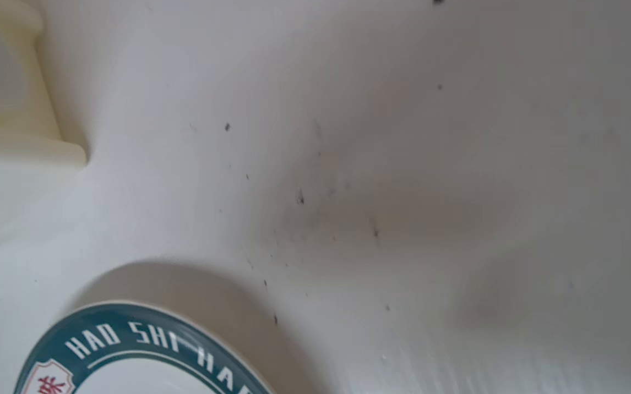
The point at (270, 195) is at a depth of 15.2cm.
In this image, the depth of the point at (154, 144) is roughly 16.5cm.
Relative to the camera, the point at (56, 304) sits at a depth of 17.6cm.
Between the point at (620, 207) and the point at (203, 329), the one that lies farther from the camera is the point at (203, 329).
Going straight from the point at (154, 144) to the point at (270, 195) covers 6.2cm.
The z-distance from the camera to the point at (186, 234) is 15.9cm.
